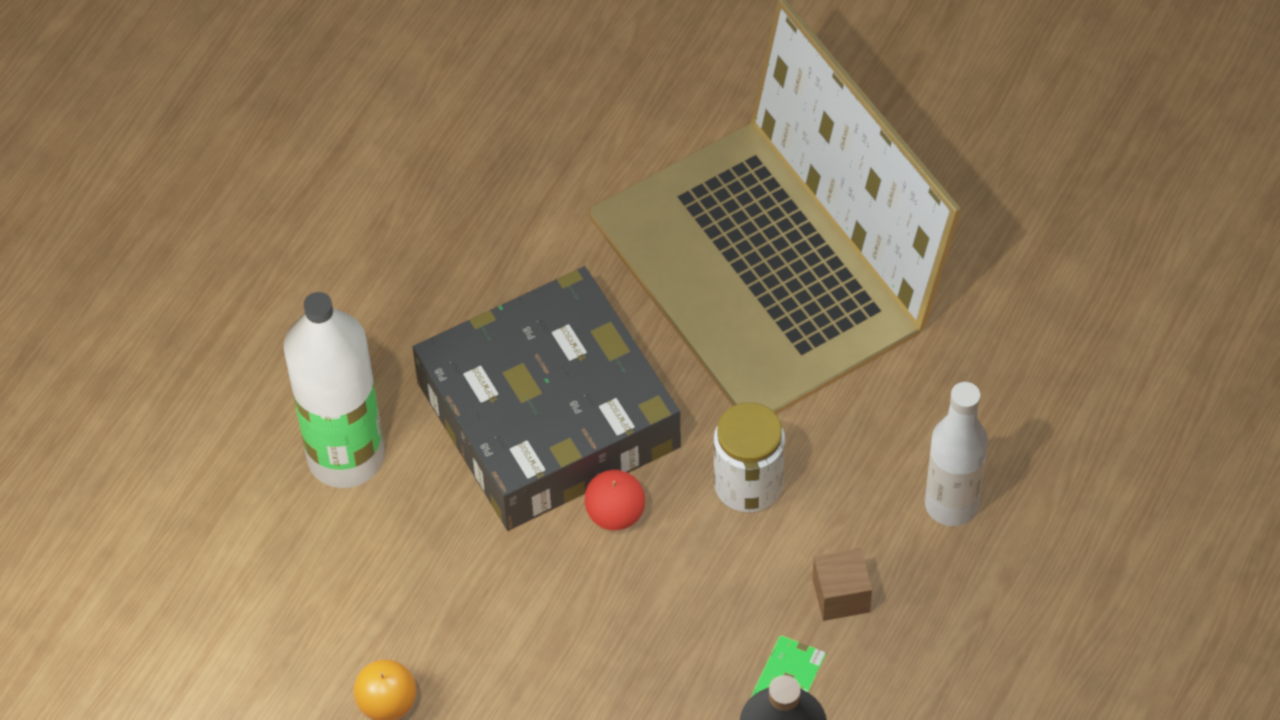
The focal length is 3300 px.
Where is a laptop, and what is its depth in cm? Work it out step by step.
Pixel: (789, 233)
Edge pixels: (667, 318), (893, 129)
Span in the image = sqrt((893 - 667)^2 + (318 - 129)^2) = 295 px
True span ≈ 34.9 cm
Distance from the camera = focal length * true span / span in the image = 3300 * 34.9 / 295 = 390.4 cm
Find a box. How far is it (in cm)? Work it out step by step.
Pixel: (546, 396)
Edge pixels: (453, 442), (640, 351)
Span in the image = sqrt((640 - 453)^2 + (442 - 351)^2) = 208 px
True span ≈ 23.2 cm
Distance from the camera = focal length * true span / span in the image = 3300 * 23.2 / 208 = 368.1 cm
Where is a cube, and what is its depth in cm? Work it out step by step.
Pixel: (842, 584)
Edge pixels: (836, 552), (847, 616)
Span in the image = sqrt((847 - 836)^2 + (616 - 552)^2) = 65 px
True span ≈ 7.1 cm
Distance from the camera = focal length * true span / span in the image = 3300 * 7.1 / 65 = 360.5 cm
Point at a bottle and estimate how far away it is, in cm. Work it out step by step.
Pixel: (957, 460)
Edge pixels: (931, 450), (985, 457)
Span in the image = sqrt((985 - 931)^2 + (457 - 450)^2) = 54 px
True span ≈ 5.8 cm
Distance from the camera = focal length * true span / span in the image = 3300 * 5.8 / 54 = 354.4 cm
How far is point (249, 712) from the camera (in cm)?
355.3
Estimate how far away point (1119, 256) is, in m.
3.845
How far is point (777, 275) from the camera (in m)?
3.825
